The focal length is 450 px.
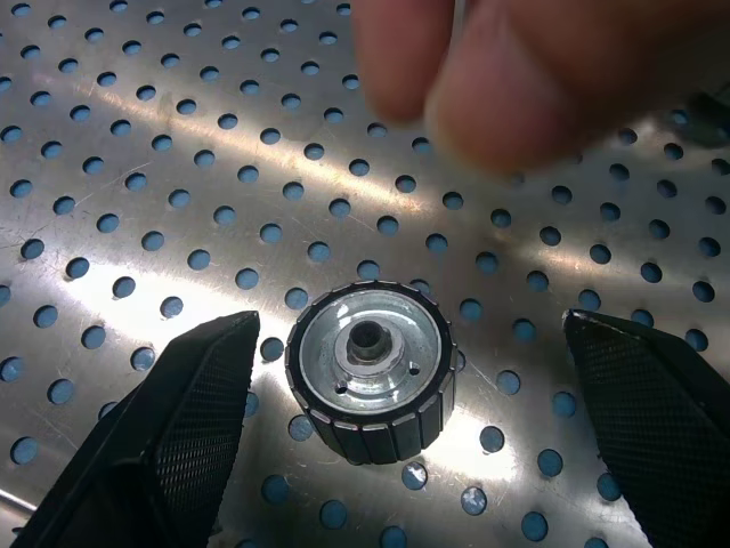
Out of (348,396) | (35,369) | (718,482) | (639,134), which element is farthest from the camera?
(639,134)

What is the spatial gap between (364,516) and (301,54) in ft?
0.514

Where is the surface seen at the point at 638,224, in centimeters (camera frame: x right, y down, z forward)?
(8.5, -1.4, 13.4)

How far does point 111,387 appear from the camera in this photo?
4.63 inches

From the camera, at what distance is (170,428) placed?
0.205 ft

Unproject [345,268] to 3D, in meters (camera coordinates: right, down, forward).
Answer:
(-0.004, -0.001, 0.131)

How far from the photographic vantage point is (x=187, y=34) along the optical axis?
181 mm

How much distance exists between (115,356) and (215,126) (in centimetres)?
8.4

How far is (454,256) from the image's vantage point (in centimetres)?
13.1

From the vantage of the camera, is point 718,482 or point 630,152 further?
point 630,152

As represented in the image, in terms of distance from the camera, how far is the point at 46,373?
119mm

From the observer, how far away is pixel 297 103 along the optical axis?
162 mm

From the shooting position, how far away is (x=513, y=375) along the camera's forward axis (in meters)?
0.114

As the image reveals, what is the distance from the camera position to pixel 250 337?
95mm

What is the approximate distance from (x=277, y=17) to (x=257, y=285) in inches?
4.61

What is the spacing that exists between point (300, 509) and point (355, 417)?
0.031 metres

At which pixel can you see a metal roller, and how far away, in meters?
[371,387], 0.092 meters
